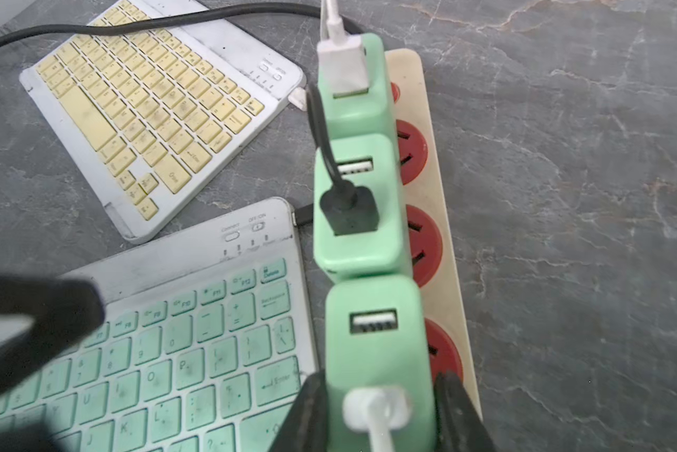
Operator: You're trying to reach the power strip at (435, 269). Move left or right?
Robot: The answer is right.
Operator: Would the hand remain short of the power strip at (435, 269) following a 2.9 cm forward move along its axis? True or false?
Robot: True.
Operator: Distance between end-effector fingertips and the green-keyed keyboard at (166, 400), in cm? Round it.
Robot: It measures 13 cm.
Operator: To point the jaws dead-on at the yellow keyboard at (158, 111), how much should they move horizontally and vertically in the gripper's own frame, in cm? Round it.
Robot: Move 16 cm left and 2 cm up.
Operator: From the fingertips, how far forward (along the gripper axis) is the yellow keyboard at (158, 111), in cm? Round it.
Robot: 19 cm forward.
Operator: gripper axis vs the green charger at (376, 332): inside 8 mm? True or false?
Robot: False.
